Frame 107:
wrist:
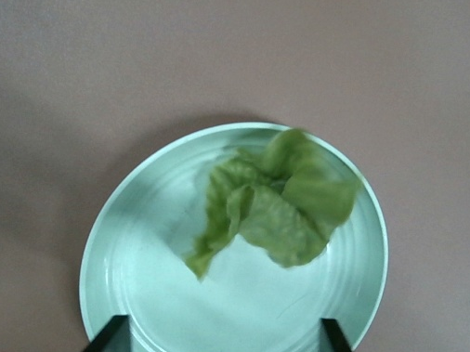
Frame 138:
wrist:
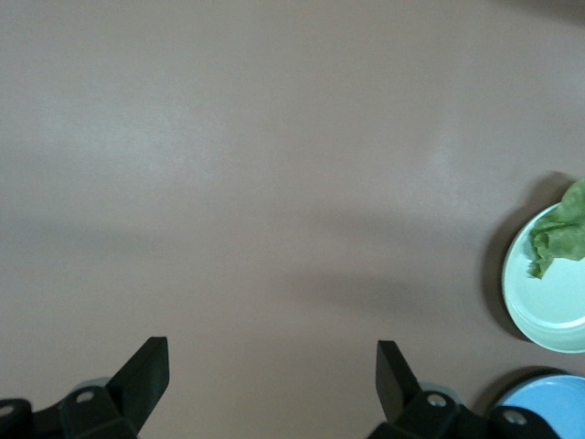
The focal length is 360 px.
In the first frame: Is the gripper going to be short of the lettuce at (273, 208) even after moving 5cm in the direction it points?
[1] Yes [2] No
1
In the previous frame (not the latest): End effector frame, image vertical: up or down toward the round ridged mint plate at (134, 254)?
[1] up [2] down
1
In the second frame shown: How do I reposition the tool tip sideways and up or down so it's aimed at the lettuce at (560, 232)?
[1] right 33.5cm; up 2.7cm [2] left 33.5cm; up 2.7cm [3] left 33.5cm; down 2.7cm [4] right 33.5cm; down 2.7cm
1
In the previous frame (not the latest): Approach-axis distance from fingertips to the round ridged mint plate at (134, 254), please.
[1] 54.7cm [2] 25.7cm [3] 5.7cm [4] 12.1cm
3
